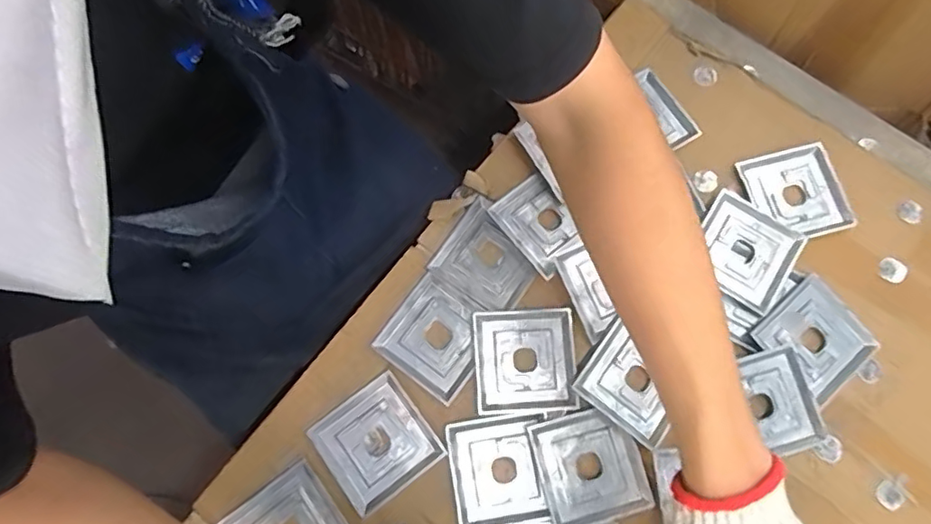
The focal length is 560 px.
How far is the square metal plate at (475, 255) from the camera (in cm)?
54.0
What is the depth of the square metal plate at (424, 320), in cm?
52.2
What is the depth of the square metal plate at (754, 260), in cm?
53.0
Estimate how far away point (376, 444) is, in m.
0.493
